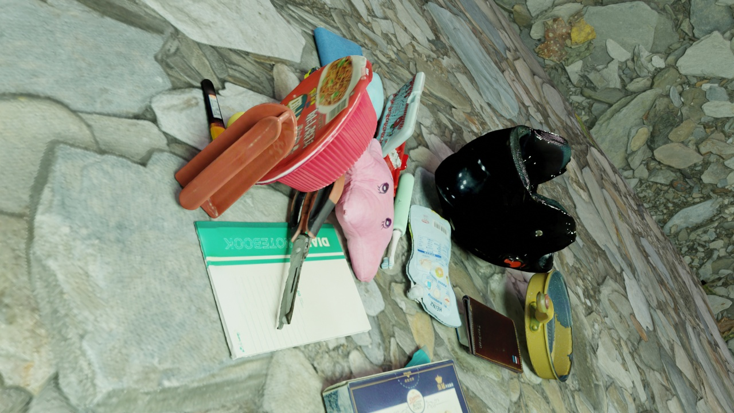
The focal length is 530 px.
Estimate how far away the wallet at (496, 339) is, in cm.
82.0
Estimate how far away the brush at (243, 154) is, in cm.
53.3
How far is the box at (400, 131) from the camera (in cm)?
86.6
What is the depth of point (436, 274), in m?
0.804
